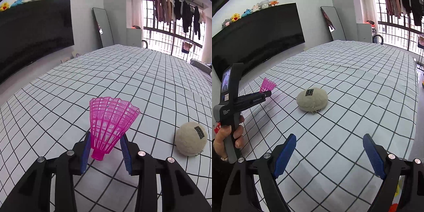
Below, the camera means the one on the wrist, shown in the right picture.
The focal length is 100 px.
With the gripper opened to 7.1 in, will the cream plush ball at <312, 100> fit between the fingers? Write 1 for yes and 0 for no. 1
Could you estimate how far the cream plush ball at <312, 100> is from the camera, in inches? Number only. 8.3
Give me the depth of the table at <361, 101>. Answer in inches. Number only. 9.4
